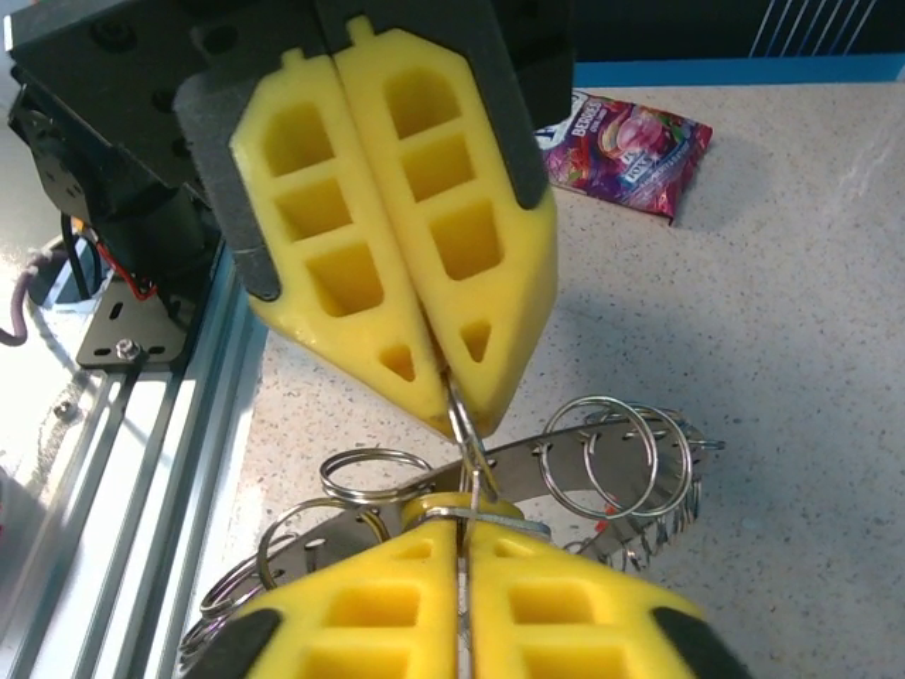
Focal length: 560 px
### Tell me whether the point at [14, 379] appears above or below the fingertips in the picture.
Above

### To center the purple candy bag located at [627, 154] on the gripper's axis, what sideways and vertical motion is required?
Right: 13.8 centimeters and up: 1.2 centimeters

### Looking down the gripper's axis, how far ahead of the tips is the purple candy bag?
40.6 centimeters

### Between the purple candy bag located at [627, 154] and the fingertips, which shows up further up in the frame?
The purple candy bag located at [627, 154]

